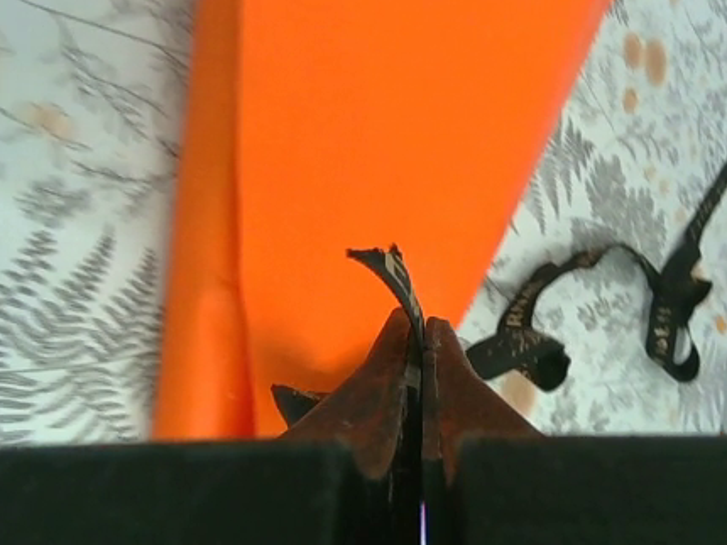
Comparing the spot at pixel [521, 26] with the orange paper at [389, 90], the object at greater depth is the spot at pixel [521, 26].
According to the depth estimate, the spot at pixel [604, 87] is 18.7 inches from the camera.
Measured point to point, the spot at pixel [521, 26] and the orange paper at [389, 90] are 3.9 inches apart.
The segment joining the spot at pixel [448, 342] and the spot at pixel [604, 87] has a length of 16.5 inches.
